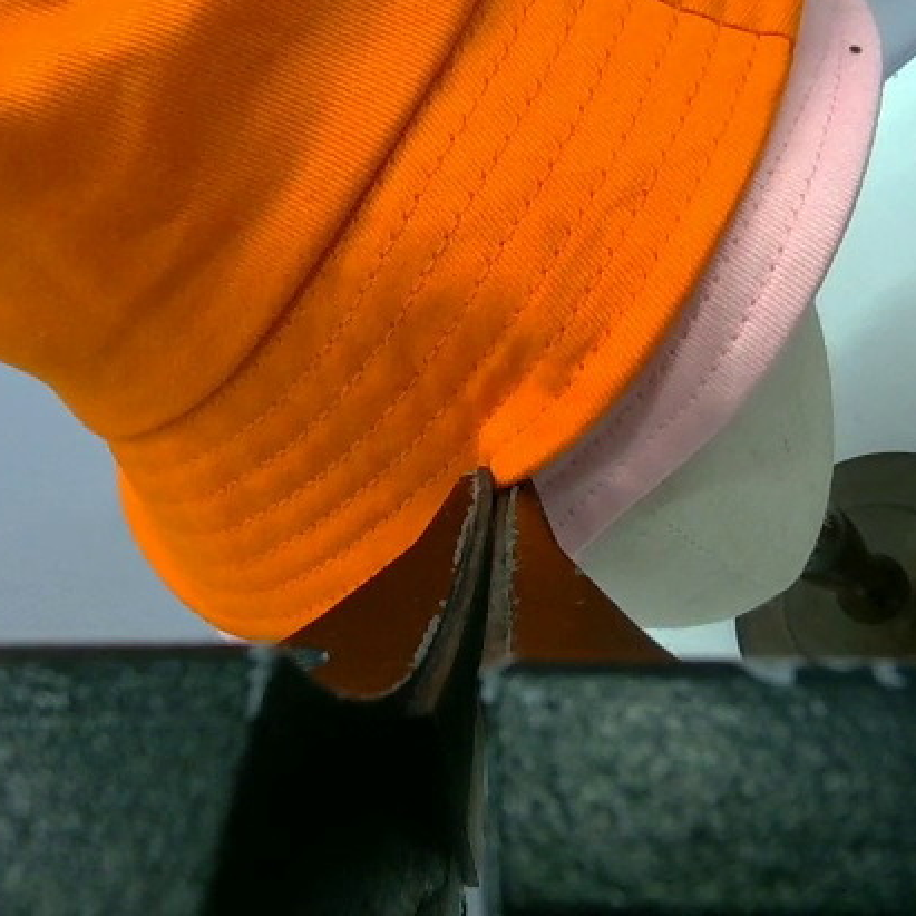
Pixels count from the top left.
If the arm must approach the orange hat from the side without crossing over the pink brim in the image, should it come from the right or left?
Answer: left
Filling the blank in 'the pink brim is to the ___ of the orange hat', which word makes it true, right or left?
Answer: right
